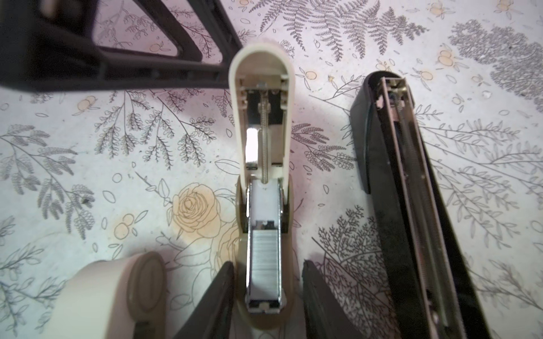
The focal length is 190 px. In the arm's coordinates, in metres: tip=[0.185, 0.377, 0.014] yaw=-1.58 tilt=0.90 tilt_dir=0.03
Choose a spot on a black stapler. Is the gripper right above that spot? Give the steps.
Black stapler: at (434, 297)
Where the gripper would land: (266, 273)
Offset right in the image ≈ 0.067 m
Offset up in the image ≈ -0.006 m
Image right, in the arm's axes = (cos(yaw), sin(yaw)) = (cos(-1.58), sin(-1.58)) = (-0.009, -1.000)
Image up, in the arm's axes = (-sin(yaw), cos(yaw)) = (1.000, -0.009)
Move = offset right * image right + offset up * image up = 0.067 * (-0.009, -1.000) + (-0.006) * (1.000, -0.009) = (-0.007, -0.067) m
New position = tip + move = (0.185, 0.377) + (-0.007, -0.067) = (0.178, 0.310) m
Length of the move = sqrt((-0.007)^2 + (-0.067)^2) = 0.067 m
Lined up (within 0.02 m)? 0.067 >= 0.02, so no
